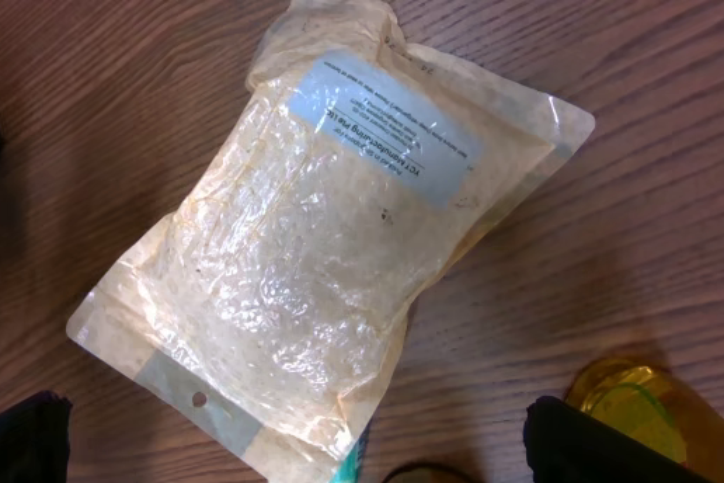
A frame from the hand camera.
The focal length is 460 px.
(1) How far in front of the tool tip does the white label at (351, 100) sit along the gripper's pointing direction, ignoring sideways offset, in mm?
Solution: Approx. 119 millimeters
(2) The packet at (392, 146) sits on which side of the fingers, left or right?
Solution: Right
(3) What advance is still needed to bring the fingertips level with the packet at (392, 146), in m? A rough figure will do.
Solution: Approx. 0.12 meters
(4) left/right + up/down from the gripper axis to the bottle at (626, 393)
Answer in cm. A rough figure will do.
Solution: Right by 14 centimeters, then down by 7 centimeters
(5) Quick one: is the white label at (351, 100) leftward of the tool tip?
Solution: No
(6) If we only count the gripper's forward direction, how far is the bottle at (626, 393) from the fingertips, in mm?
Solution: Approx. 81 millimeters
